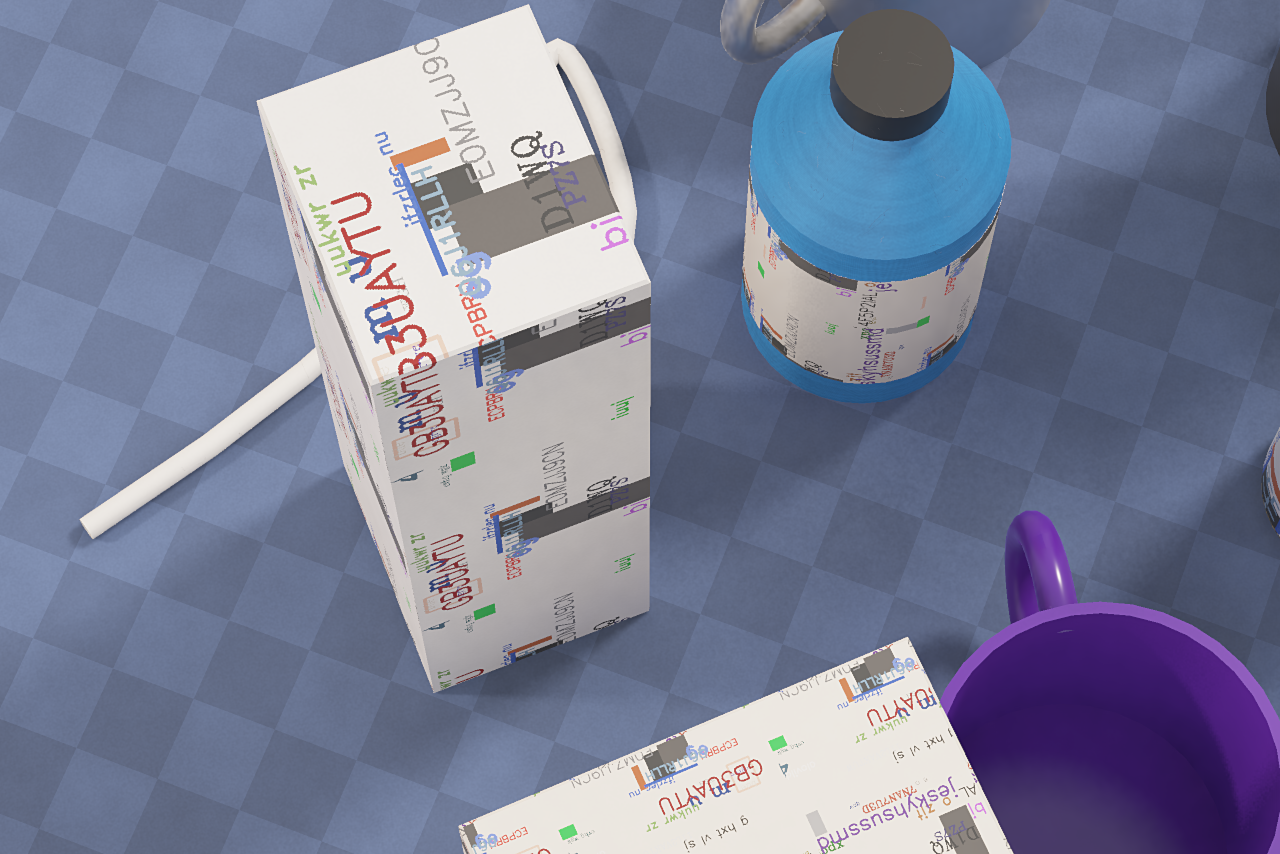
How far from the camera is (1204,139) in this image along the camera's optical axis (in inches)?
38.24

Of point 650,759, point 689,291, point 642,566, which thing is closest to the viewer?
point 650,759

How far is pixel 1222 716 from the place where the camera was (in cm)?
85.3

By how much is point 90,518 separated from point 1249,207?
0.342 meters

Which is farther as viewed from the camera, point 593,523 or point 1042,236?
point 1042,236

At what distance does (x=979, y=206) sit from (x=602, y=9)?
18.0 cm

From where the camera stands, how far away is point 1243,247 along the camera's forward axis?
0.959 metres

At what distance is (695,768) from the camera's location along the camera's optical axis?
28.79 inches

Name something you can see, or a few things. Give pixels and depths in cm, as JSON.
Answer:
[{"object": "bottle", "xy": [871, 208], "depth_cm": 84.1}, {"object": "mug", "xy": [1112, 723], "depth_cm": 90.4}]

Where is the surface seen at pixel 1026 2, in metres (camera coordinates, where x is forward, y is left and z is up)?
(0.957, -0.111, 0.122)

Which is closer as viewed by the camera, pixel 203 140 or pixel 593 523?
pixel 593 523

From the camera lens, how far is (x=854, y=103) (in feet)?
2.678

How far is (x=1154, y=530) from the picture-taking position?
928 mm

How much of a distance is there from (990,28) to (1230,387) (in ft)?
0.405

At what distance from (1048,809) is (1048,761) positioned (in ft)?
0.044

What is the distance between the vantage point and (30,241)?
0.960m

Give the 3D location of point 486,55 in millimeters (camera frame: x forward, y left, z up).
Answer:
(727, 33, 81)

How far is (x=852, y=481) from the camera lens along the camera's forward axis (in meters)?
0.933
